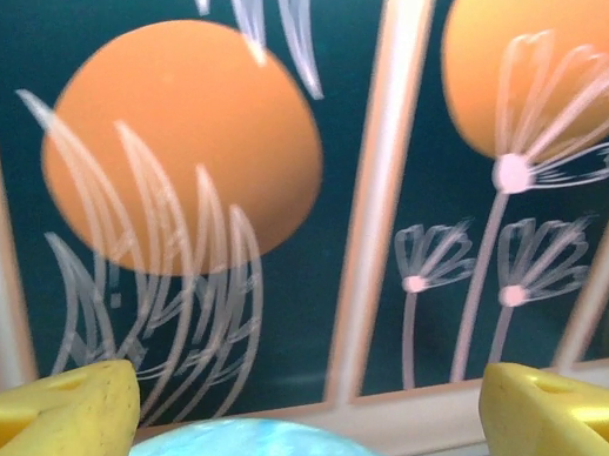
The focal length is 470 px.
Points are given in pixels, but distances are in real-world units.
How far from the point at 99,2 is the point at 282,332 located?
13.87 inches

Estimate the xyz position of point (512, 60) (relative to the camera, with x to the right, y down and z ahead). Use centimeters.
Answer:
(19.8, -16.0, 43.7)

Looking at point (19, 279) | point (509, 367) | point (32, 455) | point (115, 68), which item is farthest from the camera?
point (19, 279)

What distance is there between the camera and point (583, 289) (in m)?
0.617

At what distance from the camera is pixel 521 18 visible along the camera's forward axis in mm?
420

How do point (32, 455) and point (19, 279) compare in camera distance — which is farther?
point (19, 279)

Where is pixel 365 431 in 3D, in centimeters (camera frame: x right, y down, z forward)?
(8.0, 27.0, 62.2)

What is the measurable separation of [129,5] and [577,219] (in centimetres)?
52.9

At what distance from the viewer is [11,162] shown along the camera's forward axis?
0.360 m

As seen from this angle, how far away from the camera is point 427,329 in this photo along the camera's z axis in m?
0.568

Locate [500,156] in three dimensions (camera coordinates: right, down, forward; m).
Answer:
(0.204, -0.074, 0.483)

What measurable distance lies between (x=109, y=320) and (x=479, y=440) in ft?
1.800

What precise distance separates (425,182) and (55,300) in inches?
14.57

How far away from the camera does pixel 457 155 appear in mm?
469

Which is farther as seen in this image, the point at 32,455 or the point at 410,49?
the point at 410,49

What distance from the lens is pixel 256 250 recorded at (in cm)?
45.5

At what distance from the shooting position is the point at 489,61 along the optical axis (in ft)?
1.415

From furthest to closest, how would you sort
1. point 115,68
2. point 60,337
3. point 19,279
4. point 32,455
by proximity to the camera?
point 60,337 → point 19,279 → point 115,68 → point 32,455

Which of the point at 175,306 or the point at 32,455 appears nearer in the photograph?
the point at 32,455

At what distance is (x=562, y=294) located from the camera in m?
0.610

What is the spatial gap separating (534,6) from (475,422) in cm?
55.0

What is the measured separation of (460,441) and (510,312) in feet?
0.718

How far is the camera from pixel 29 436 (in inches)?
2.54
